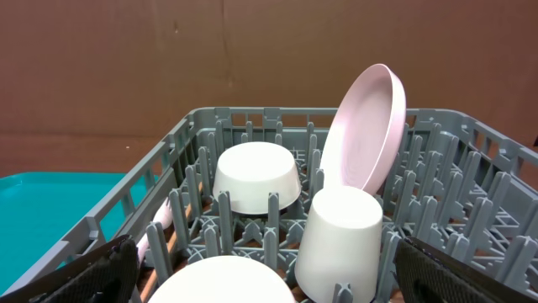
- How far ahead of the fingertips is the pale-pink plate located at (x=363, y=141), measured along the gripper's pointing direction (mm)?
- approx. 247 mm
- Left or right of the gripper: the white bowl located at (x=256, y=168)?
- left
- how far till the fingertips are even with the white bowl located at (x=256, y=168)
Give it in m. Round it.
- approx. 0.21 m
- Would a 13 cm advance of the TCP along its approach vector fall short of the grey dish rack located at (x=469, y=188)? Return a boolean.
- true
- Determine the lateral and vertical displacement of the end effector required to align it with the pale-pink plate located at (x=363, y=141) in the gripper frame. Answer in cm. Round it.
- right 12 cm, down 6 cm
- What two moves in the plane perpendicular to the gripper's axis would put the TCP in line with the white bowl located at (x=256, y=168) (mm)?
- left 13 mm, down 84 mm
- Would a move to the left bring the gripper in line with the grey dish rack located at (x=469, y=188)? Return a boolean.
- false
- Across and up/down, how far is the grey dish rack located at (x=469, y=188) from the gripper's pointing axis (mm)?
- right 281 mm, down 133 mm
